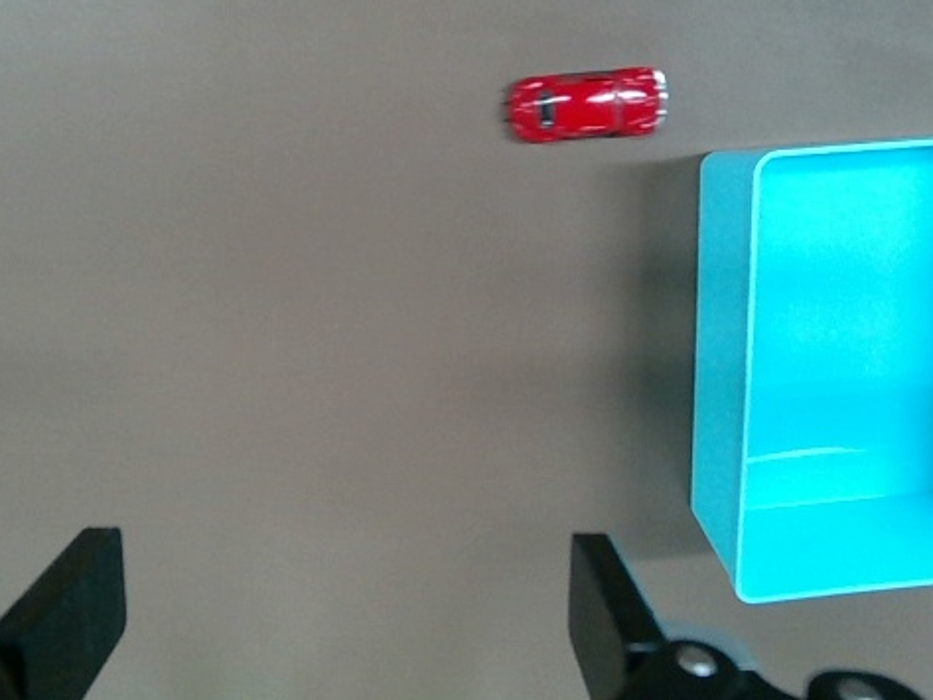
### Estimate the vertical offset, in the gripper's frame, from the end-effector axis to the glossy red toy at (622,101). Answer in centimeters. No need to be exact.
14 centimeters up

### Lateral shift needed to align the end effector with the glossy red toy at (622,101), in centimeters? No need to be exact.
17 centimeters right

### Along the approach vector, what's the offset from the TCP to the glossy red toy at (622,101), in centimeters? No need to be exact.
39 centimeters

